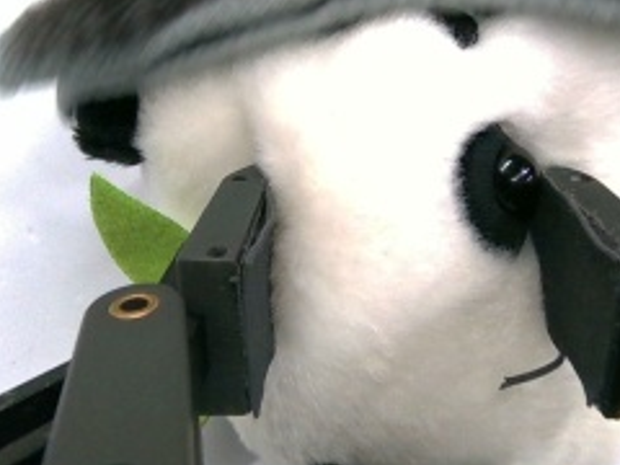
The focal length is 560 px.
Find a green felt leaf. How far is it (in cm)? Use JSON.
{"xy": [140, 233], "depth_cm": 11.7}
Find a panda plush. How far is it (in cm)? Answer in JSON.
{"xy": [339, 29], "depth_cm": 11.2}
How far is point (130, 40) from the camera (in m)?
0.112
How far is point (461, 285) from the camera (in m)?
0.113
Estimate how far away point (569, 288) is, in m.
0.086
